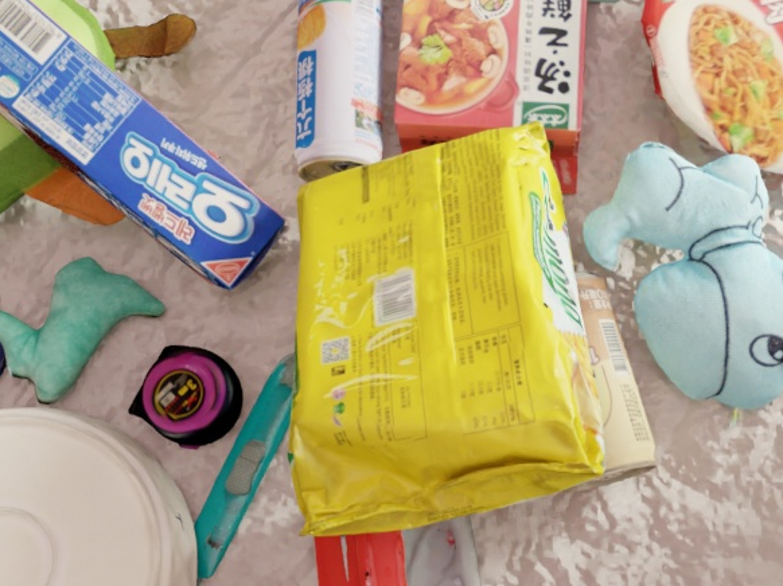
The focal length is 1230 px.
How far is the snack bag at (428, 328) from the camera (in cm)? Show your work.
Edges: (446, 142), (446, 520)
Real size ~ 20.0 cm
Size in the image = 520 - 142 = 378 px
Distance = focal length * real size / size in the image = 1230 * 20.0 / 378 = 65.1 cm
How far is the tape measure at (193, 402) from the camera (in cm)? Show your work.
Edges: (147, 372), (237, 420)
Real size ~ 6.0 cm
Size in the image = sqrt((237 - 147)**2 + (420 - 372)**2) = 102 px
Distance = focal length * real size / size in the image = 1230 * 6.0 / 102 = 72.4 cm
